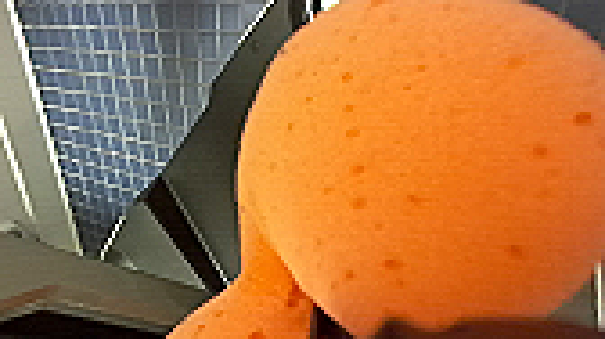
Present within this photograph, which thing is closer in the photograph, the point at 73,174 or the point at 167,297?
the point at 167,297

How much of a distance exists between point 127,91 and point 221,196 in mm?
511

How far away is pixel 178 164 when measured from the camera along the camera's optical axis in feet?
1.472

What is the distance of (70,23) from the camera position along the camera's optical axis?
0.753 meters

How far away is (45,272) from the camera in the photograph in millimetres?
225

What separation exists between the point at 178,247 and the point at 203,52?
15.34 inches

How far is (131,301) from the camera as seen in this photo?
0.793 feet

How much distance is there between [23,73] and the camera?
0.867 metres

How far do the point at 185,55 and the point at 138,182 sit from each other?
394 millimetres

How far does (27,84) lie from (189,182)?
0.788 metres

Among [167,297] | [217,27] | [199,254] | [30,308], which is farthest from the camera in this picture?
[217,27]

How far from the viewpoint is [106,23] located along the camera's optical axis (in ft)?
2.313

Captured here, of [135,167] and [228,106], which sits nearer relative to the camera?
[228,106]

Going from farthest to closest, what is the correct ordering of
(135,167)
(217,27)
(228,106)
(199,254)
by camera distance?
(135,167) > (217,27) > (199,254) > (228,106)

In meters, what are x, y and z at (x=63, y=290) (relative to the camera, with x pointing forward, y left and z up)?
(0.222, 0.164, -0.084)

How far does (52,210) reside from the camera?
1.008m

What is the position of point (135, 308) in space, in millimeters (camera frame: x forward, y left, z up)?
(239, 121, -104)

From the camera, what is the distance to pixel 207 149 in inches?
15.92

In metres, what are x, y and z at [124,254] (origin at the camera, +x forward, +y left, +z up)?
(0.509, 0.275, -0.133)

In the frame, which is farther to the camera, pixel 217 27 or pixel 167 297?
pixel 217 27

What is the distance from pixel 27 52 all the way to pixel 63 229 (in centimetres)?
55.7

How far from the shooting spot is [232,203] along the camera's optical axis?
1.316ft

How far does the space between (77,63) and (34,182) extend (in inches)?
16.46
